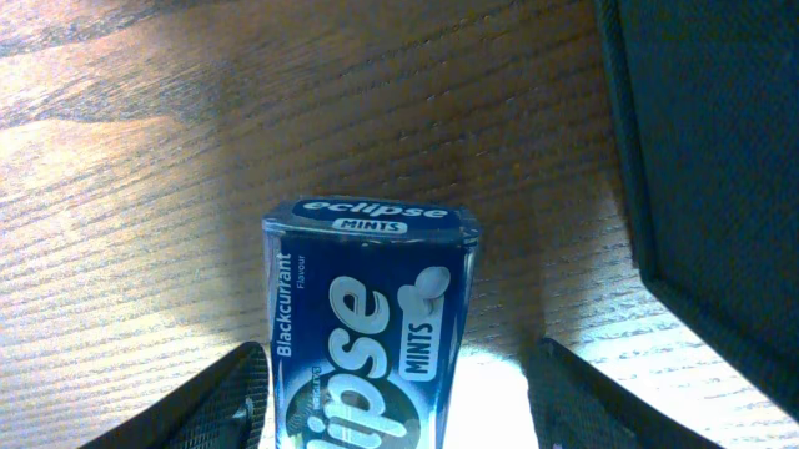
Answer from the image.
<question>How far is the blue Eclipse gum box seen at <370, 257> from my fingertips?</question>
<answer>About 4.0 cm.</answer>
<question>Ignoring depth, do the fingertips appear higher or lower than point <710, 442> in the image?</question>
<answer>Higher.</answer>
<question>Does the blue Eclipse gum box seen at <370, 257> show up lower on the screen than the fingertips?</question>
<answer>No.</answer>
